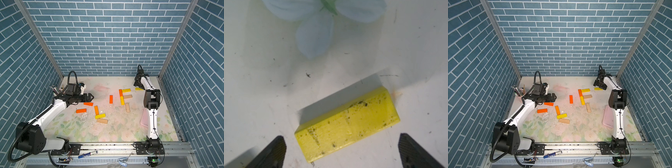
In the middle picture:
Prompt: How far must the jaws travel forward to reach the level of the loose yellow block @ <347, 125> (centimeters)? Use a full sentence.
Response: Counting only the direction the gripper points, the loose yellow block @ <347, 125> is ahead of the jaw tips by 2.0 centimeters.

